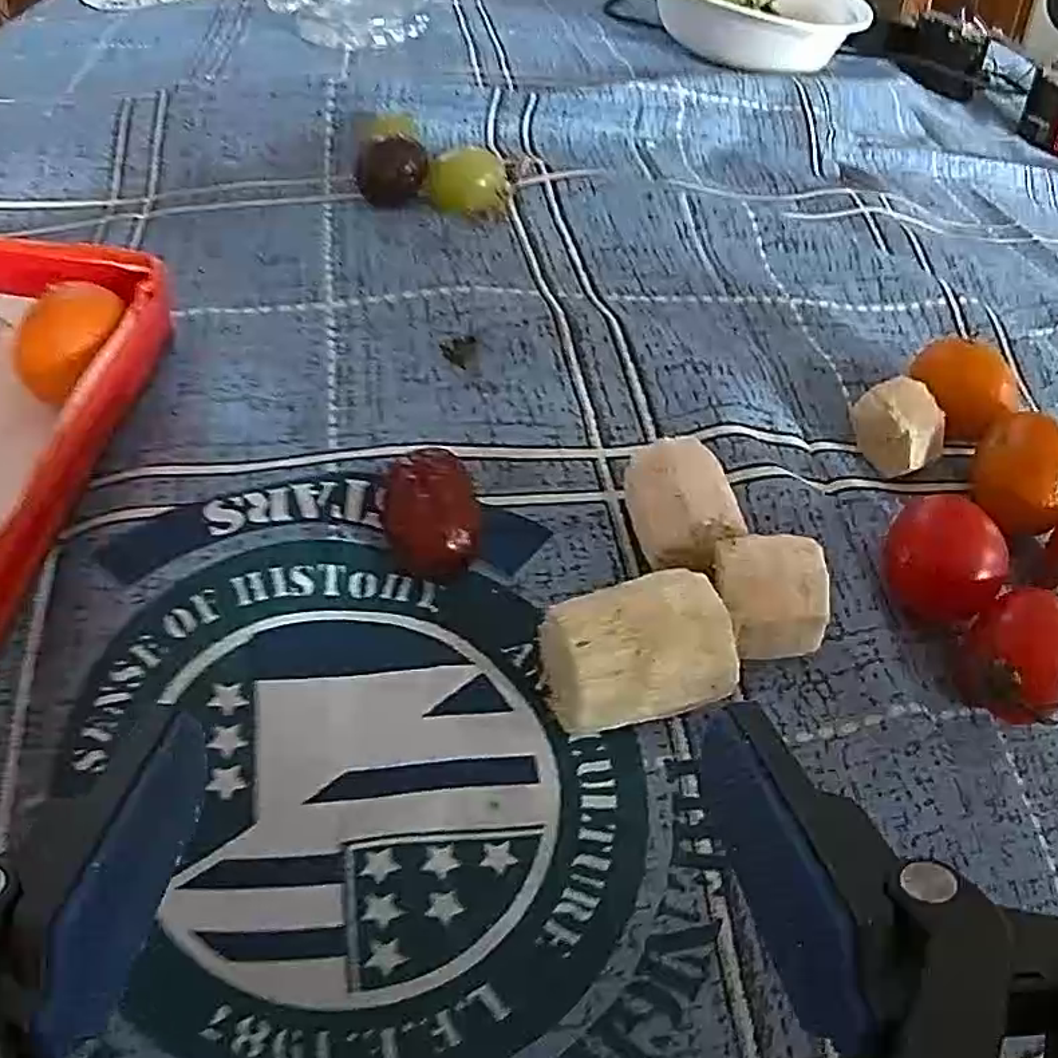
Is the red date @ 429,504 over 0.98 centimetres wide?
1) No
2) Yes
2)
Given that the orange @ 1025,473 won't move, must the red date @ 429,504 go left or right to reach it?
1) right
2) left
1)
